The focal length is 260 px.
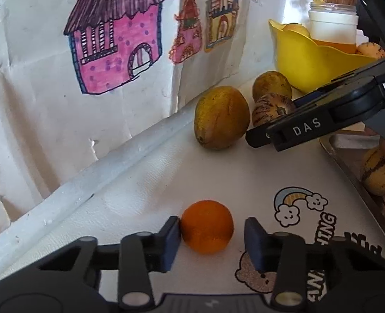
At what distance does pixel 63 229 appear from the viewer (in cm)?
15.8

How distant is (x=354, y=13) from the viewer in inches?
12.02

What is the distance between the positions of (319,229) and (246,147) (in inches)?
4.34

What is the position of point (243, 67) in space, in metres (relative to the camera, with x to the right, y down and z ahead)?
(0.075, -0.135, 0.376)

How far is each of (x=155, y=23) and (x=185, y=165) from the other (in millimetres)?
120

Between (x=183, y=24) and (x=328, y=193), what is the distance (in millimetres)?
192

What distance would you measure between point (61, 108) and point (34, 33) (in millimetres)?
45

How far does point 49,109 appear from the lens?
0.409 ft

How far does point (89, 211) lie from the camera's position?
174 mm

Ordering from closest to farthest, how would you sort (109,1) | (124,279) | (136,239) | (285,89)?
1. (124,279)
2. (136,239)
3. (109,1)
4. (285,89)

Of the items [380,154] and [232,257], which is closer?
[232,257]

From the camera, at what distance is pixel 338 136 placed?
0.275 m

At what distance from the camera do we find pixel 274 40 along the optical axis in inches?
16.13

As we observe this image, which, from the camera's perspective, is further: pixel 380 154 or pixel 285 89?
pixel 285 89

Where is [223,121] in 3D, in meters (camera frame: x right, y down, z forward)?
(0.027, -0.031, 0.229)

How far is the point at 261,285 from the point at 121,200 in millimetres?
114

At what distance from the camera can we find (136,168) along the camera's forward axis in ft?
0.704

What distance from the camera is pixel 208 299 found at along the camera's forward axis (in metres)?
0.059

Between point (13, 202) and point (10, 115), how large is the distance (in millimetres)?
41

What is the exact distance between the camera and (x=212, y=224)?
0.485 ft

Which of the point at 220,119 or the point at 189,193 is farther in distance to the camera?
the point at 220,119

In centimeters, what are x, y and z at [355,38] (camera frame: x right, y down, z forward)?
(25.8, -19.4, 33.1)

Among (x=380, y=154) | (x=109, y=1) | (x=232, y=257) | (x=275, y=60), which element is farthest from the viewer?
(x=275, y=60)
